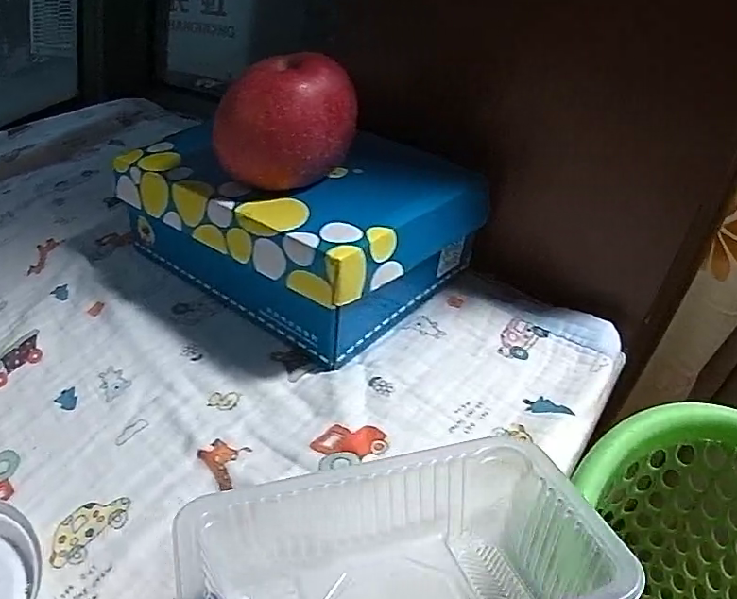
**Question:** From the camera, how far is pixel [161, 569]? A rough figure will do.
**Answer:** Around 232 mm

**Question:** Compare pixel [569, 511] with pixel [718, 556]: which one is closer to the camera?
**Answer:** Pixel [569, 511]

**Question:** Less than 400 mm between the lens and pixel [731, 359]?
**Answer:** No

**Question:** Camera-to-pixel [438, 390] range? A rough figure will do.
**Answer:** Around 336 mm

**Question:** Estimate the true distance between pixel [569, 511] and pixel [518, 32]. A rough figure will do.
**Answer:** Around 338 mm

**Question:** Say the depth of pixel [619, 243]. A rough figure will do.
**Answer:** Around 378 mm

